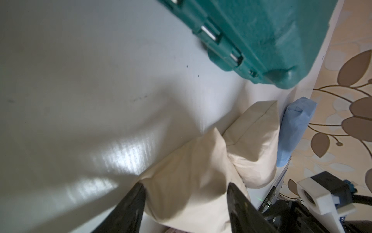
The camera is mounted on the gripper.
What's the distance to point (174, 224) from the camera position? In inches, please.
3.4 in.
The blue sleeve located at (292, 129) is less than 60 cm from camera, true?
Yes.
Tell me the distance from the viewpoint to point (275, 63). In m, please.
0.076 m.
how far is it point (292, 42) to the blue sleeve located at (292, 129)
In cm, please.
30.3 cm.
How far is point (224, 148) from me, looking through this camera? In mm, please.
101 mm.
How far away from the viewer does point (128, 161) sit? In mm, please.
84 mm.
